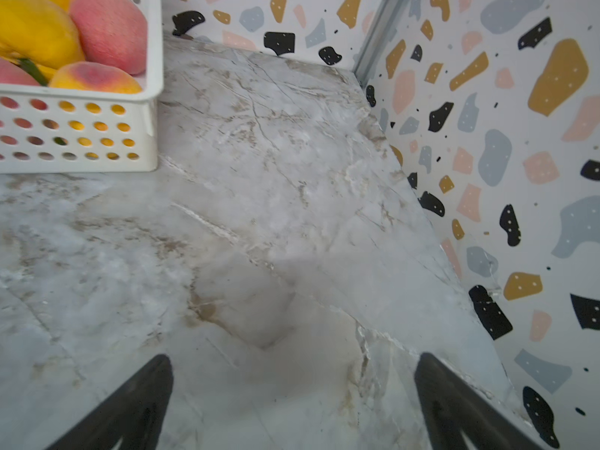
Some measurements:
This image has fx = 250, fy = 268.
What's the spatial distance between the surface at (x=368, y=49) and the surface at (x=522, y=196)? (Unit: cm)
Approx. 34.5 cm.
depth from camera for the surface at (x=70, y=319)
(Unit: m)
Approx. 0.165 m.
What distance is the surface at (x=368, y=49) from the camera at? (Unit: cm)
Approx. 46.0 cm.
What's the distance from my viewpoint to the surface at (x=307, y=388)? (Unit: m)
Approx. 0.189 m.
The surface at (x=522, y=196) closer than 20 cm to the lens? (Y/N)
N.
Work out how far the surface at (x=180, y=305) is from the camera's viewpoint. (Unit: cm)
Approx. 19.0 cm.
